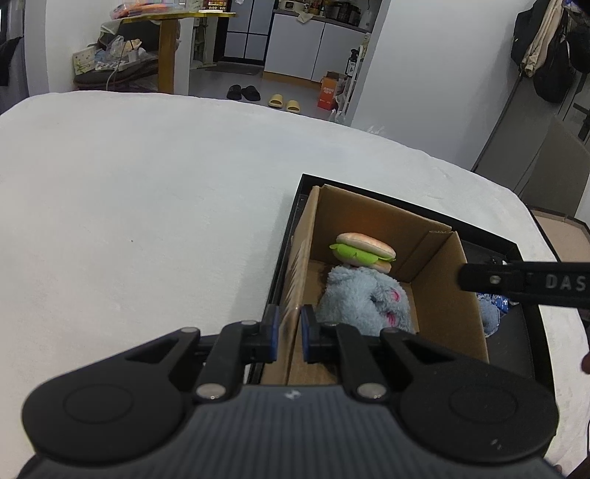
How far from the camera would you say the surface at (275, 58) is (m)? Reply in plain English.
From the lens, the surface at (275, 58) is about 2.24 meters away.
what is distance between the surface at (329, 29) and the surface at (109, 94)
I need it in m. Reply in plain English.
As the crow flies, the surface at (329, 29) to the surface at (109, 94) is 2.22 meters.
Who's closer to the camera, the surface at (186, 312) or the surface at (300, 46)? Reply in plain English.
Measured from the camera, the closer of the surface at (186, 312) and the surface at (300, 46) is the surface at (186, 312).
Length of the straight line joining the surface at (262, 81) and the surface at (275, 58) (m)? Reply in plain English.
The surface at (275, 58) lies at a distance from the surface at (262, 81) of about 0.30 meters.
